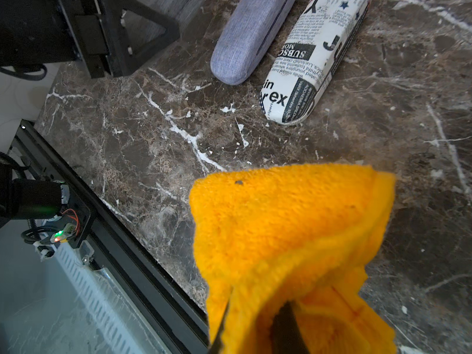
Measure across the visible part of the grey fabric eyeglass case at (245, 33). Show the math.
True span ≈ 6.0 cm
Endpoints: (227, 23), (268, 46)
Span in the image = √((268 − 227)² + (46 − 23)²) = 47 px
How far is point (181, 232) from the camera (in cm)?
26.8
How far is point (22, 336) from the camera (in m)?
0.363
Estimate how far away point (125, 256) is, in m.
0.299
